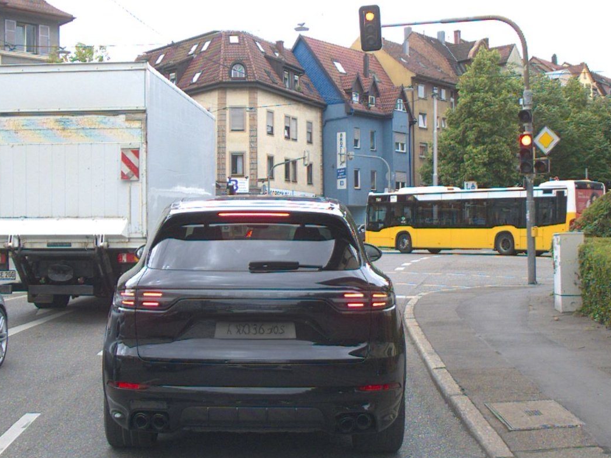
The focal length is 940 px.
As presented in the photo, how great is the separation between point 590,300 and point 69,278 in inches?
280

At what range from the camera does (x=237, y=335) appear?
216 inches

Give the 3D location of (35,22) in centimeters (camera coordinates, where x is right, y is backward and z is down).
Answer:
(-1644, -5638, -1202)

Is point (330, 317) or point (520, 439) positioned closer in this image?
point (330, 317)

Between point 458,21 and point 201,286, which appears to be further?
point 458,21

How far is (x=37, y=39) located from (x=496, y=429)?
178ft

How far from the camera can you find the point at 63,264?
13139 mm

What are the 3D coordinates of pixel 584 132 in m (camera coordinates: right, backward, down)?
(20.77, -71.85, -6.92)

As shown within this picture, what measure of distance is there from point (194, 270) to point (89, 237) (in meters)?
7.84

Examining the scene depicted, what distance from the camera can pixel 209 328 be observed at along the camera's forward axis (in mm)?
5411

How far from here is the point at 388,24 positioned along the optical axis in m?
22.8

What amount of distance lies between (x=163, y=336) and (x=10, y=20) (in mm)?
53836

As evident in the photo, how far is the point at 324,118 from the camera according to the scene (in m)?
79.4

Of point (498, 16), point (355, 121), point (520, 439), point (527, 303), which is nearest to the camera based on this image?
point (520, 439)

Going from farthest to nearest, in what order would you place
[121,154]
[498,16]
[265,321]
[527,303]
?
[498,16]
[527,303]
[121,154]
[265,321]

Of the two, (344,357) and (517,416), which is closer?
(344,357)

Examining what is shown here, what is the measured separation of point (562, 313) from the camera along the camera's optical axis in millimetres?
13076

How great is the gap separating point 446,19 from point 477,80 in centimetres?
4519

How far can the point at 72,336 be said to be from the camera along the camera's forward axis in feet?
39.3

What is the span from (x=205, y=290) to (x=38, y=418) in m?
2.29

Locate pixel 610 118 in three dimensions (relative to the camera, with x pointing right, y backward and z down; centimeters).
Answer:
(2414, -7660, -835)

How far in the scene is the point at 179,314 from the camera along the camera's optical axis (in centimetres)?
557

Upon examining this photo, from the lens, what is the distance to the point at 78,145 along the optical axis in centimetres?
1303
